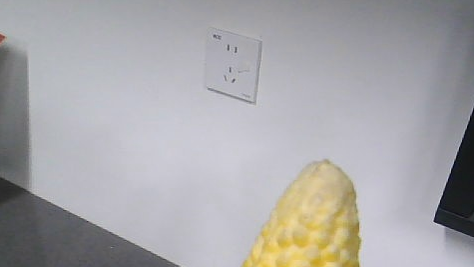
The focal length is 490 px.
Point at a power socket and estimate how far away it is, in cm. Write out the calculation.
Location: (232, 69)
Edges: (229, 94), (235, 33)
Span in pixels = √((235 - 229)² + (94 - 33)²) = 61 px
True span ≈ 8.6 cm
Distance = focal length × true span / span in pixels = 490 × 8.6 / 61 = 69.1 cm
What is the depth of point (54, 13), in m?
0.844
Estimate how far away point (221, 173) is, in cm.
80.7
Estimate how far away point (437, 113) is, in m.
0.605
